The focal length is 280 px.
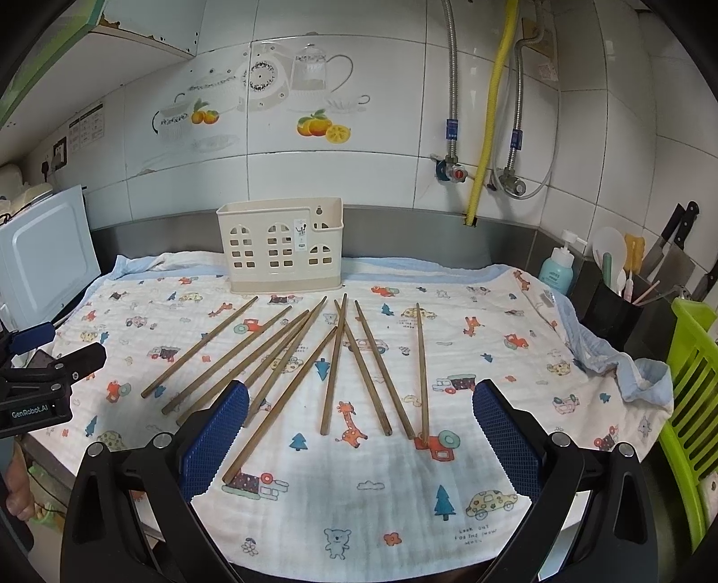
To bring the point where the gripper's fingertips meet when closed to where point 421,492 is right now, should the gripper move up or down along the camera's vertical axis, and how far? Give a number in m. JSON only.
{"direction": "down", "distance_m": 0.122}

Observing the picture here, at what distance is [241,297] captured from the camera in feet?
1.409

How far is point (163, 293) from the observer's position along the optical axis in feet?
1.390

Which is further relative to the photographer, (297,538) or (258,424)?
(258,424)

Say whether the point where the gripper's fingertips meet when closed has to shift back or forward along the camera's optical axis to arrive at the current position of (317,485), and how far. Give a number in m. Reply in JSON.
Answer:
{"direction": "forward", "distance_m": 0.065}

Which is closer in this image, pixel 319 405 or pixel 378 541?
pixel 378 541

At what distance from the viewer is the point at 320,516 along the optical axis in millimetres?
171

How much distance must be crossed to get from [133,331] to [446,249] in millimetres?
608

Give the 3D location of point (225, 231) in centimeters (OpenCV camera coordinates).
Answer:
(-20.3, -11.3, 37.7)

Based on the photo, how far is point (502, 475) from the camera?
19.6cm

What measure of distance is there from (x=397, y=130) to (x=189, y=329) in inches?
19.45

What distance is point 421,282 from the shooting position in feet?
1.635

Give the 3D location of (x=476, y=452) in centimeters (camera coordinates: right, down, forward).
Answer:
(11.4, 14.1, 22.1)

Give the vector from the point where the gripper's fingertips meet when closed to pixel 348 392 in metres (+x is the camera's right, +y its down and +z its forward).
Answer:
(-0.012, 0.056, 0.157)

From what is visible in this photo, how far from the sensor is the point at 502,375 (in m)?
0.307

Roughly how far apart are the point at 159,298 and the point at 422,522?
0.518 metres

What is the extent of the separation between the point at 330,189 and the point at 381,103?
200mm

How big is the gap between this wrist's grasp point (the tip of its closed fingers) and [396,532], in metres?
0.147

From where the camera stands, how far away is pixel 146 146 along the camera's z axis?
1.304 feet

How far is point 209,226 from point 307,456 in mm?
483

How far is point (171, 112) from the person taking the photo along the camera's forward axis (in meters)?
0.368

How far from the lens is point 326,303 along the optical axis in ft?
1.399

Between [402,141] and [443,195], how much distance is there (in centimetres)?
13.9

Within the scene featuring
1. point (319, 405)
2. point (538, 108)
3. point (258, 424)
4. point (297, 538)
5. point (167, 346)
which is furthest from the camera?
point (538, 108)

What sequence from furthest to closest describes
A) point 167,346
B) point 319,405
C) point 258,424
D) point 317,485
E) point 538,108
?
point 538,108, point 167,346, point 319,405, point 258,424, point 317,485

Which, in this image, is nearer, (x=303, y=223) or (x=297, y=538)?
(x=297, y=538)

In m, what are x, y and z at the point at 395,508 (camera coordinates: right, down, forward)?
(0.030, 0.165, 0.178)
